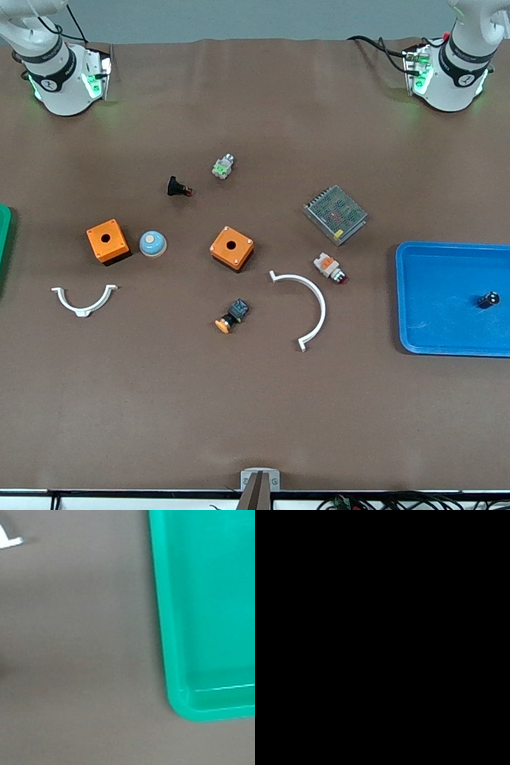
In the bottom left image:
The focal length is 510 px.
The range from the camera to the spot at <63, 710> is 581 millimeters.
Looking through the camera, the green tray at pixel <252, 638> is about 562 millimeters away.
The green tray at pixel <252, 638> and the spot at <117, 529> are 190 millimeters apart.
The distance of the spot at <63, 710> from the spot at <122, 658> is about 89 millimeters.
The range from the camera to the spot at <69, 735> is 590 millimeters.
